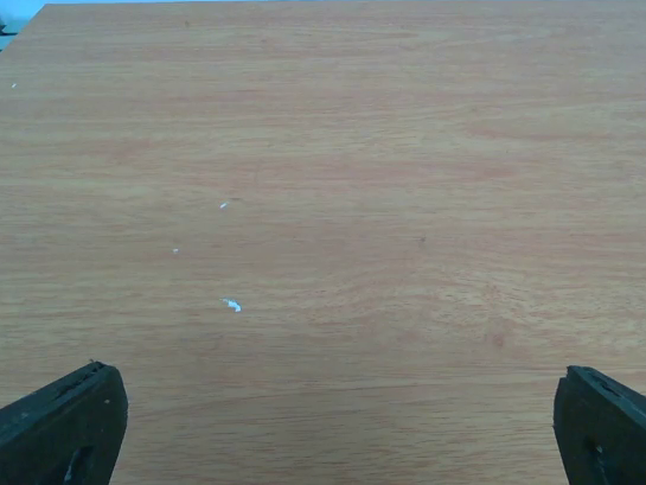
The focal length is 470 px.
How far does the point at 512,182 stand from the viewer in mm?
247

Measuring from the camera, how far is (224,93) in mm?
310

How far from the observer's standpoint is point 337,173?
0.255 m

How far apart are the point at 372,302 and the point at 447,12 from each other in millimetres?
298

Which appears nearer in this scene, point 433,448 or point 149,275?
point 433,448

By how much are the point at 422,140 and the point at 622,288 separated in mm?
131

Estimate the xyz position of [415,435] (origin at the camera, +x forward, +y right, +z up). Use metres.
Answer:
(0.165, 0.033, -0.069)

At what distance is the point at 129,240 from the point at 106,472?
0.509ft

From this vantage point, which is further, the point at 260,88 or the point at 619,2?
the point at 619,2

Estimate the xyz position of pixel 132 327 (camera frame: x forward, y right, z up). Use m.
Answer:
(0.197, -0.080, -0.036)

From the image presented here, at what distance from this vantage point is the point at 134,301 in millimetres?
205

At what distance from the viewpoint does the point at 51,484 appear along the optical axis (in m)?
0.082

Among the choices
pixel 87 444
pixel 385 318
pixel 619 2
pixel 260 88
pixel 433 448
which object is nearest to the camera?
pixel 87 444

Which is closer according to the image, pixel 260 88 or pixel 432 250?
pixel 432 250

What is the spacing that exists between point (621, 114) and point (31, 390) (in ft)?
1.137

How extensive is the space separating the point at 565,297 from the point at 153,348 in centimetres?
17.6

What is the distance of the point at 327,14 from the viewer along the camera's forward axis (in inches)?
15.13

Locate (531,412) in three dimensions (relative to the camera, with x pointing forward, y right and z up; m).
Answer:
(0.169, 0.077, -0.062)

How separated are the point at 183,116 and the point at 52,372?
171 mm

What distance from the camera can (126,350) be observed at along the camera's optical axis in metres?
0.190

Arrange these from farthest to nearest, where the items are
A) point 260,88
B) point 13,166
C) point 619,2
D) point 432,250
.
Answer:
point 619,2 > point 260,88 > point 13,166 > point 432,250

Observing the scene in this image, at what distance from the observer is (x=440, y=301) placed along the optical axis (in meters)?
0.200

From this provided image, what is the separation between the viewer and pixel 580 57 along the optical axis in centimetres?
33.1
